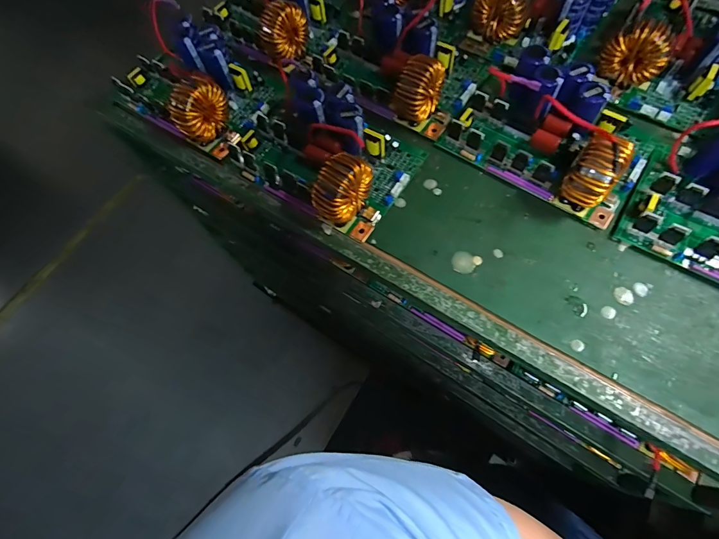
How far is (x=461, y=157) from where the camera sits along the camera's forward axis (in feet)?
1.334

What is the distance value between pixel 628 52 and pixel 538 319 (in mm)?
314

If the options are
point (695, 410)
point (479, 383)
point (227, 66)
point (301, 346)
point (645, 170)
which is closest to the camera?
point (695, 410)

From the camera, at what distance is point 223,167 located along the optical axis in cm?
42.4

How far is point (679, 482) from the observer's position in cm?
37.6

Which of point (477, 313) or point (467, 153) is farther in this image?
point (467, 153)

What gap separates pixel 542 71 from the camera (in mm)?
380

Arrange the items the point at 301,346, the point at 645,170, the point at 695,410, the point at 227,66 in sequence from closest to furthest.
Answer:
the point at 695,410 → the point at 645,170 → the point at 227,66 → the point at 301,346

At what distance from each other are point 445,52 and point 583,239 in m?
0.276

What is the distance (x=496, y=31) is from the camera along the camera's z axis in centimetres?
45.1

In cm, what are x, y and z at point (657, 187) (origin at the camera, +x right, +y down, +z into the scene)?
(29.6, -8.1, 35.9)

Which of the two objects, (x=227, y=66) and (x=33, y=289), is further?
(x=33, y=289)

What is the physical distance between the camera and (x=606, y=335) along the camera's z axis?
322 millimetres

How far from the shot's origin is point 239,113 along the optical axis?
0.460 meters

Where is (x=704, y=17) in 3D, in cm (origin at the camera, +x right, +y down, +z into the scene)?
(42.6, -31.2, 44.5)

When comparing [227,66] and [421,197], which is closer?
[421,197]

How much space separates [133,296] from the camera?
128.6cm

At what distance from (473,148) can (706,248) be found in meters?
0.232

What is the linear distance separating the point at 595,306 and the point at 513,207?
124 millimetres

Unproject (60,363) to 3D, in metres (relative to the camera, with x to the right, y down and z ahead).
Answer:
(-1.011, 0.317, 1.216)

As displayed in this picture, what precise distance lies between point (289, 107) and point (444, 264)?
272 mm

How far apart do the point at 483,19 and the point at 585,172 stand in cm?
26.1

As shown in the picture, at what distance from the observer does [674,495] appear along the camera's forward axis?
0.372 metres
